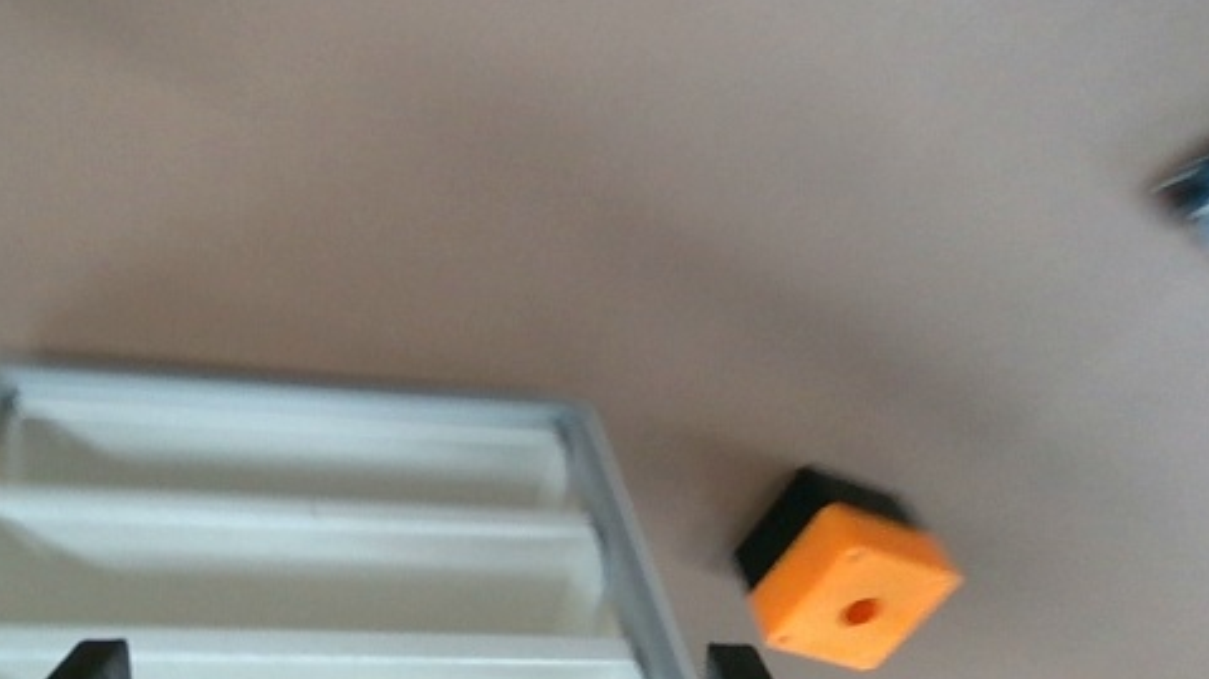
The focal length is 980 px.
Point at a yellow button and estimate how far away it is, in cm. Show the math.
Position in the image: (856, 584)
Edges: (795, 653), (907, 525)
Size in the image = √((907 − 795)² + (653 − 525)²) = 170 px
Physical size ≈ 8.9 cm
Depth = focal length × physical size / size in the image = 980 × 8.9 / 170 = 51.3 cm
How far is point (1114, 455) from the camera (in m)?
0.547
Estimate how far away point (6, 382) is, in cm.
42.5
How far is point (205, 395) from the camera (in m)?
0.444
